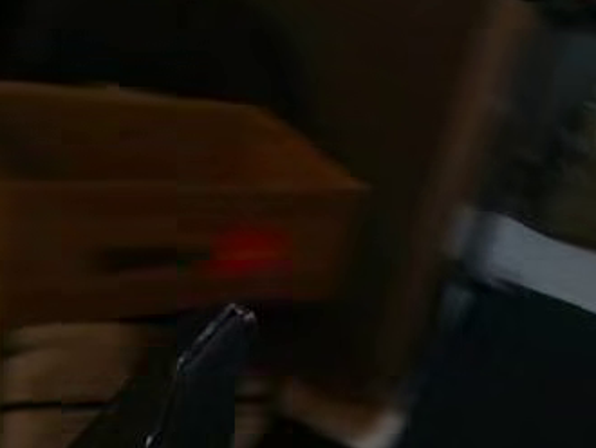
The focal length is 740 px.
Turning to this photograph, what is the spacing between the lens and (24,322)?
90.7cm

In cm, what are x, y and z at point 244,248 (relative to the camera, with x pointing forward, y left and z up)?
(91.7, 6.3, -2.9)

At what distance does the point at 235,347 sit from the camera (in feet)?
0.331

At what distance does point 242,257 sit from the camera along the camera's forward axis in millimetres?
922

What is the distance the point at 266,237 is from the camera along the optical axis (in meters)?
0.920

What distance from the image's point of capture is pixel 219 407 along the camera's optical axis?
0.096 m

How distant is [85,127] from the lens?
1.036m

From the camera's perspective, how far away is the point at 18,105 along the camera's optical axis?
0.990m

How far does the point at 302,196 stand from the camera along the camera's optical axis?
914 mm

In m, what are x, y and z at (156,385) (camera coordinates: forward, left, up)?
(0.085, 0.016, -0.018)

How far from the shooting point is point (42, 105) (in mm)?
1001
